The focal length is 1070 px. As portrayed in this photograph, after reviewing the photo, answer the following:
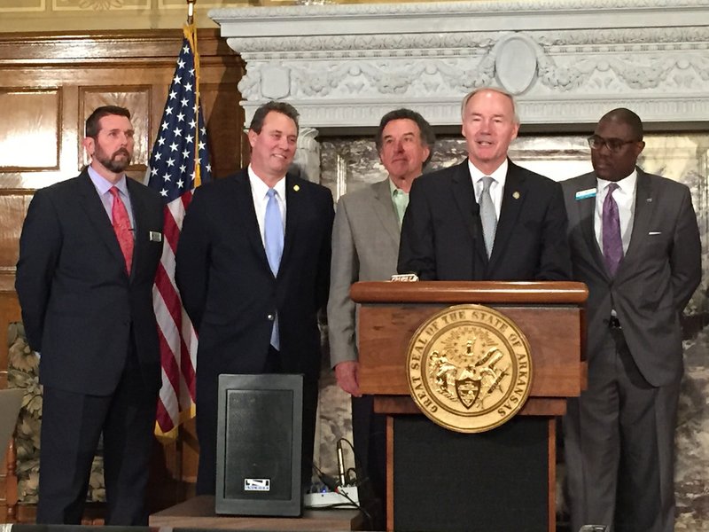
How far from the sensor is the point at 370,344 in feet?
8.50

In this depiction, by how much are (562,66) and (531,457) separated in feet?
8.50

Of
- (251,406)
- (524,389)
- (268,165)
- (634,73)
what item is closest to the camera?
(524,389)

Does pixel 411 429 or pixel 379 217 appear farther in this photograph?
pixel 379 217

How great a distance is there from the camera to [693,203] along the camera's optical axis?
197 inches

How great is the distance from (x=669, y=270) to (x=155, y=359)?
198 centimetres

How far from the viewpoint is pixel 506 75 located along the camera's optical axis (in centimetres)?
477

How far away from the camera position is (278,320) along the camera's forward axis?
152 inches

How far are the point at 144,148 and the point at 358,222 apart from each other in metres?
1.80

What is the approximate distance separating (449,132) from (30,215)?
2.03 m

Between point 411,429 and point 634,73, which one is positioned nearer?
point 411,429

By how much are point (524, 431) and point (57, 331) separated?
2036 mm

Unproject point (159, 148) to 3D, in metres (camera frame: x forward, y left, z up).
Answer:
(4.92, 0.89, 0.54)

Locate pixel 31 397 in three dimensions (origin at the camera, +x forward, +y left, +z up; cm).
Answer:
(493, 148, -60)

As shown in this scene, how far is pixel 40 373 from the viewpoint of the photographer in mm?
3975

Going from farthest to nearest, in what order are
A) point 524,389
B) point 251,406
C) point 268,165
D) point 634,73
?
point 634,73 → point 268,165 → point 251,406 → point 524,389

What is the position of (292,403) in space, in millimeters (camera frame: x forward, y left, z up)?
(2975, 171, -382)

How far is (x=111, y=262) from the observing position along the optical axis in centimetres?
400

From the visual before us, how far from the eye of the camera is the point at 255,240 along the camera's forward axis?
3.91m

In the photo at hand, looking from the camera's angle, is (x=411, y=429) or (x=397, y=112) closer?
(x=411, y=429)

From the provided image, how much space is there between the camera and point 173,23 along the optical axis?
17.7 ft

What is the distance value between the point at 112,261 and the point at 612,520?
2.12m

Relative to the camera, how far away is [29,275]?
3947 millimetres
